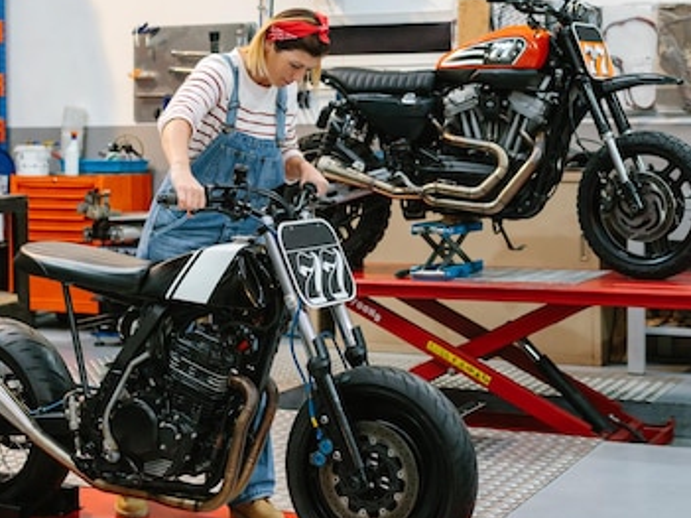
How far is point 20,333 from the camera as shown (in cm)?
383

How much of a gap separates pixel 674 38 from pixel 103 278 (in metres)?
4.13

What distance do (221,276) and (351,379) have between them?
416mm

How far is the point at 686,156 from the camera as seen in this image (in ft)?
16.3

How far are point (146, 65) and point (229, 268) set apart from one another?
519 centimetres

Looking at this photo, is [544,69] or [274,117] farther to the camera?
[544,69]

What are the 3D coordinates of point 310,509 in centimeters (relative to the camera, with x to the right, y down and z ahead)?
(-9, 64, 338)

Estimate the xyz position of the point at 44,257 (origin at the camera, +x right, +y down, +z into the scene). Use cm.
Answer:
(-83, -1, 365)

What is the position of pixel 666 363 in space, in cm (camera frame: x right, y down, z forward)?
(167, 54, 676)

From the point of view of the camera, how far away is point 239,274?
3.29 meters

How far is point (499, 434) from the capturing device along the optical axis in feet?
16.7

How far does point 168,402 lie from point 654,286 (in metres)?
2.13

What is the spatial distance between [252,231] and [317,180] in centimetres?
24

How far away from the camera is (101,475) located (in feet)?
11.7

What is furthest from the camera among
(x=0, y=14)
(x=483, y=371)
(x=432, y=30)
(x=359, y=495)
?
(x=0, y=14)

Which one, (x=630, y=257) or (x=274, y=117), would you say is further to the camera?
(x=630, y=257)

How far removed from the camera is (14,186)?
815cm

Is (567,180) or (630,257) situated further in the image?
(567,180)

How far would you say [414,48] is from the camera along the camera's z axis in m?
7.42

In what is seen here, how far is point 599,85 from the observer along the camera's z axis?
5.18 m

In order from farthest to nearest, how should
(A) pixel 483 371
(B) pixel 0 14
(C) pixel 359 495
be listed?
(B) pixel 0 14 → (A) pixel 483 371 → (C) pixel 359 495

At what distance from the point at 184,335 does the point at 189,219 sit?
0.39 m

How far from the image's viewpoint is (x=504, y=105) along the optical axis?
5.35 metres
